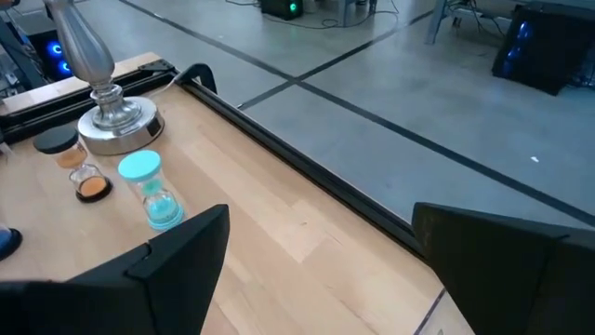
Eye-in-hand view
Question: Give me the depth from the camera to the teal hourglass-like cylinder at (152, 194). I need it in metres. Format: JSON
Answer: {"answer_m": 0.356}

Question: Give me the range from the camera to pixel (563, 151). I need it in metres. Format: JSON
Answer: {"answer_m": 1.717}

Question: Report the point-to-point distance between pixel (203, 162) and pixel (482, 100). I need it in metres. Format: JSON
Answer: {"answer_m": 2.237}

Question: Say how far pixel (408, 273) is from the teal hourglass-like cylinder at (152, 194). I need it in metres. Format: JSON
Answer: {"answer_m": 0.306}

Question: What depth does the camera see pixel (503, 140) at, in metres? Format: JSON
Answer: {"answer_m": 1.799}

